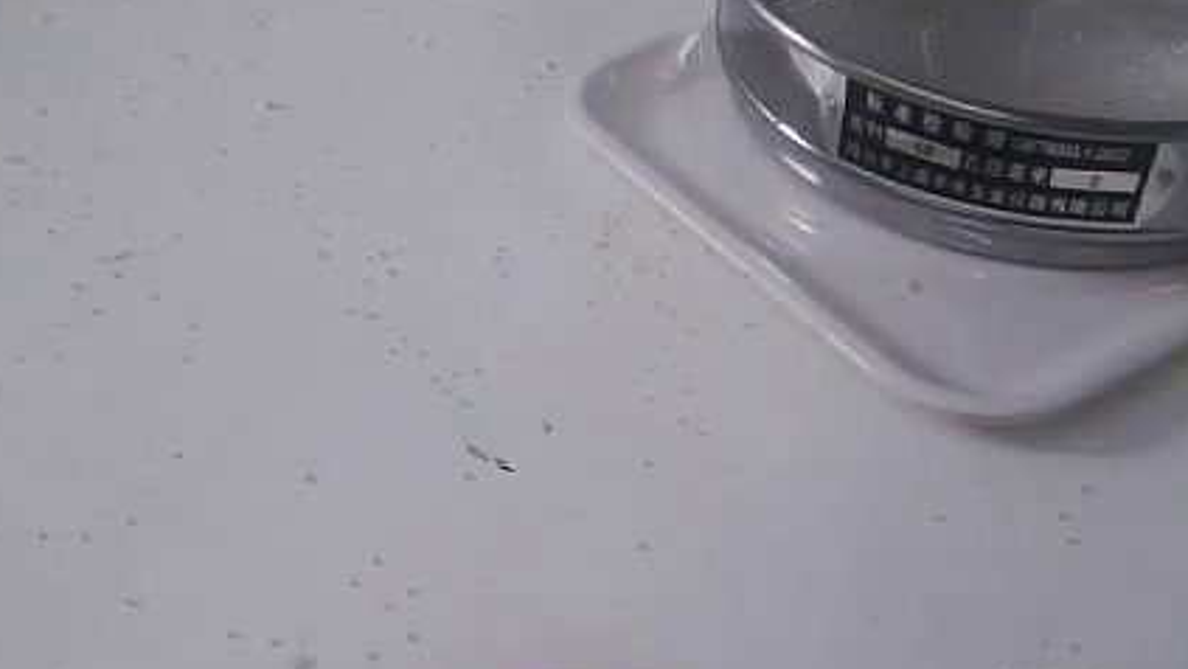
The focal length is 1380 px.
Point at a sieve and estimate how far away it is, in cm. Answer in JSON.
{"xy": [1051, 32], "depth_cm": 42.6}
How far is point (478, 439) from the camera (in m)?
0.324
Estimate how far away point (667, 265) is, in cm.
37.1
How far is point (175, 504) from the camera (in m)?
0.311
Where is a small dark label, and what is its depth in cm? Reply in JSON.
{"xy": [945, 156], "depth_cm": 33.9}
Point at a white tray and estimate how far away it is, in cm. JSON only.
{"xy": [990, 341], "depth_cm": 34.1}
